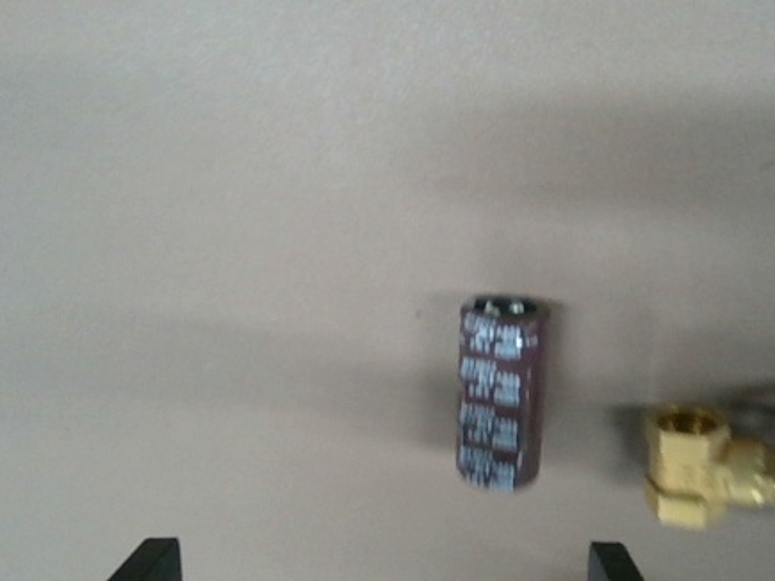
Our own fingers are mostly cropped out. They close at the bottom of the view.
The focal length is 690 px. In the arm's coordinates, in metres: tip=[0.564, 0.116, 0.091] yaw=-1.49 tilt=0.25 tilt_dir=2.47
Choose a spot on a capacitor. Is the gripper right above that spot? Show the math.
Capacitor: at (503, 327)
Going straight down, the gripper lands at: (446, 413)
Error right in the picture ≈ 0.024 m
Error up in the picture ≈ 0.043 m
Picture right, in the arm's axes = (cos(yaw), sin(yaw)) = (cos(-1.49), sin(-1.49)) = (0.081, -0.997)
Picture up, in the arm's axes = (-sin(yaw), cos(yaw)) = (0.997, 0.081)
Move = error right × picture right + error up × picture up = 0.024 × (0.081, -0.997) + 0.043 × (0.997, 0.081) = (0.045, -0.020) m
New position = tip + move = (0.564, 0.116) + (0.045, -0.020) = (0.609, 0.096) m
Length of the move = √(0.045² + (-0.020)²) = 0.049 m
Lined up (within 0.02 m)? 0.049 ≥ 0.02, so no
